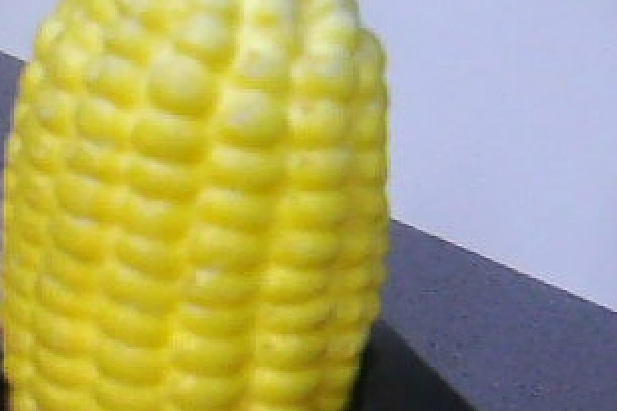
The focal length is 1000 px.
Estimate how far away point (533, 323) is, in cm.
80.4
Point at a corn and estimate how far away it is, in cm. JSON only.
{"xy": [194, 218], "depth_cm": 9.0}
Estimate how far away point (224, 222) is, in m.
0.09
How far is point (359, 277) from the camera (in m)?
0.10
